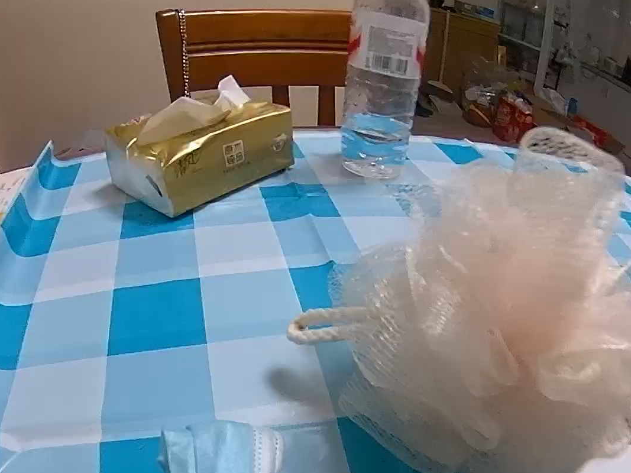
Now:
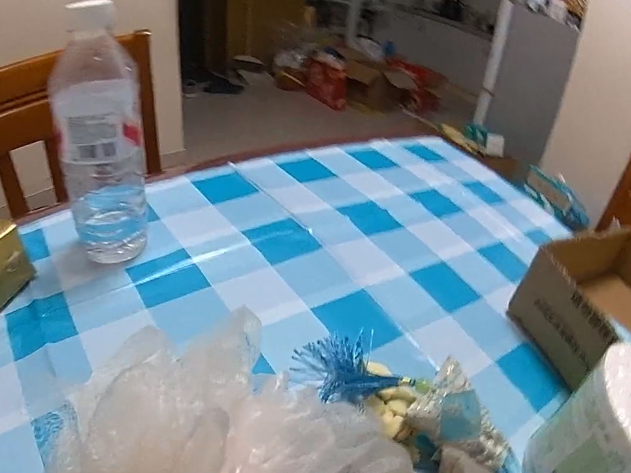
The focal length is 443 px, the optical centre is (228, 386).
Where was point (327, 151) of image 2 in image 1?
[546, 157]
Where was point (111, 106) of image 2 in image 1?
[413, 28]
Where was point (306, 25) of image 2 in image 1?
[497, 64]
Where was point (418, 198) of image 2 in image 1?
[624, 217]
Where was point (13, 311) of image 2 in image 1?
[268, 187]
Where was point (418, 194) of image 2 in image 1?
[623, 213]
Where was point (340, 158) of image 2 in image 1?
[558, 165]
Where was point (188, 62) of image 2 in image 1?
hidden
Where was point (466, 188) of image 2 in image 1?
out of view
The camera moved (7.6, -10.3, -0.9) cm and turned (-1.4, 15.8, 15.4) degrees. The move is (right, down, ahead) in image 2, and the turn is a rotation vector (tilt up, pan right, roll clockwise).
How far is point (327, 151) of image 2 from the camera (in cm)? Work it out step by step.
Match in image 1: (546, 157)
Lens distortion: too large to triangulate
Estimated depth ≈ 51.5 cm
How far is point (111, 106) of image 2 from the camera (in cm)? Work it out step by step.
Match in image 1: (413, 28)
Lens distortion: too large to triangulate
Estimated depth ≈ 25.1 cm
